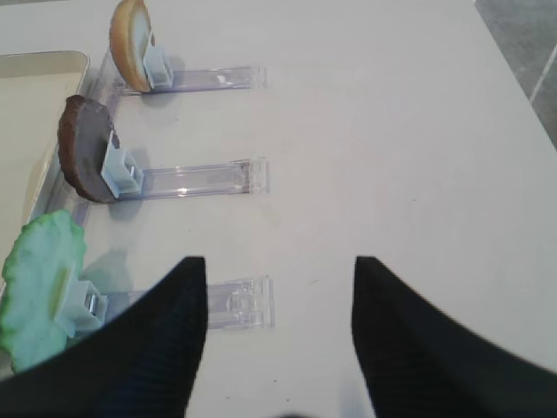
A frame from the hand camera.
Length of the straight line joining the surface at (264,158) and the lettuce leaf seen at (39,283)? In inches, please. 8.7 inches
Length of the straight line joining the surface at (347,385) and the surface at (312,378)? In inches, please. 0.9 inches
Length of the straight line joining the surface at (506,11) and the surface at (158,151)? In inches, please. 83.8 inches
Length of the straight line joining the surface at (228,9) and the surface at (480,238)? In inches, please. 17.1 inches
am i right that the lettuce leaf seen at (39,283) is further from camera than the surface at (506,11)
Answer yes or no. No
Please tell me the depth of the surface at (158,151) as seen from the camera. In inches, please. 17.0 inches
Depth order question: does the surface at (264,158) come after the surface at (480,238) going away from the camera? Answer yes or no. Yes
